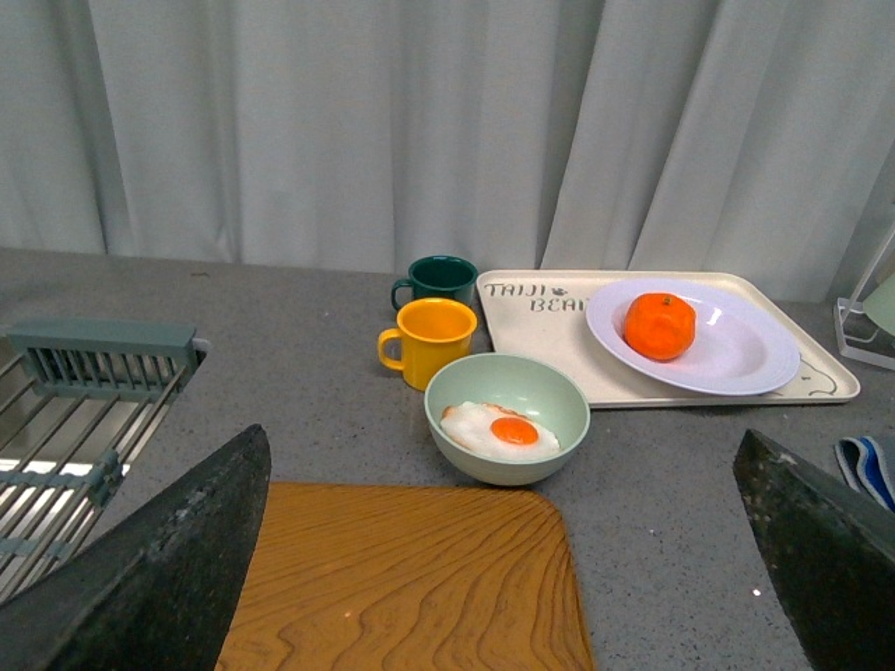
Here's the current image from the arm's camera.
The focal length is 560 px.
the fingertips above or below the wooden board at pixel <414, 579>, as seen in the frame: Above
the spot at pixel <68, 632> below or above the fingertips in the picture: Below
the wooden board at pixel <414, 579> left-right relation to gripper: Left
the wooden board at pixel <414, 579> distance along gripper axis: 0.16 meters
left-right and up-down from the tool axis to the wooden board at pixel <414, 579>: 0.03 meters left and 0.25 meters down
